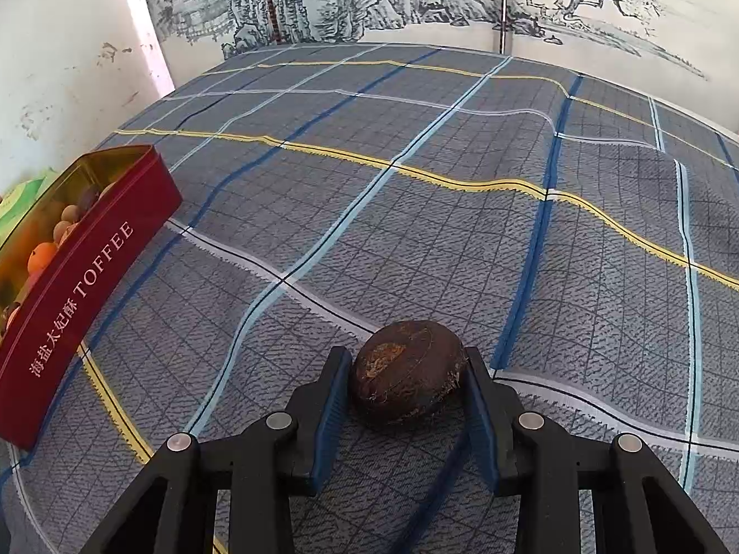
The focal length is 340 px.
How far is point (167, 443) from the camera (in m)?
0.061
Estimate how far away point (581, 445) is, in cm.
7.0
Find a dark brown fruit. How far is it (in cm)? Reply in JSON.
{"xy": [408, 372], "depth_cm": 10.1}
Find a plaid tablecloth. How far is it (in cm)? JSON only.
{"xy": [457, 157], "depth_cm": 22.2}
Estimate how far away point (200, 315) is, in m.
0.151
